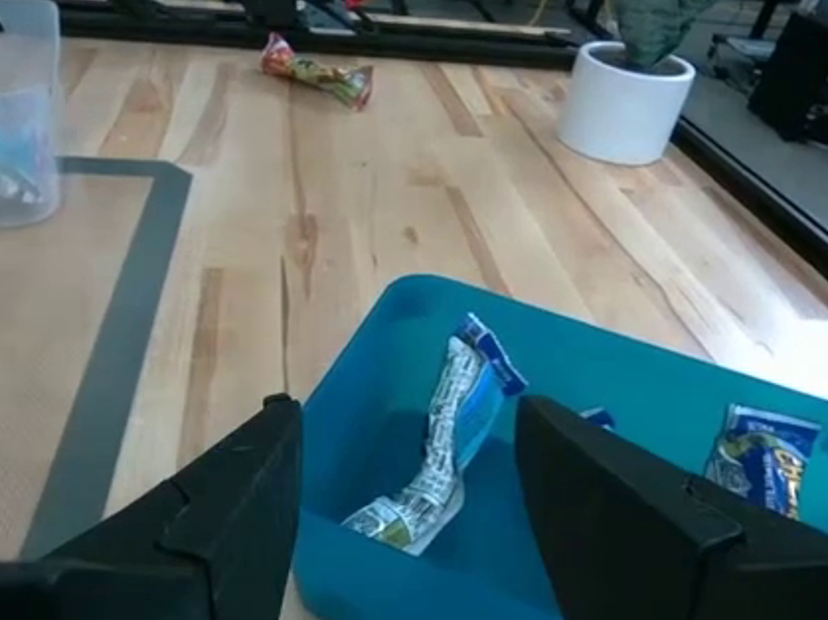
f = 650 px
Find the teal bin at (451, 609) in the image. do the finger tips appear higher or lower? Higher
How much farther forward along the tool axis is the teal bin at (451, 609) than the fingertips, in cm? 4.1 centimeters
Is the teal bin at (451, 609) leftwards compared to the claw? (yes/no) No
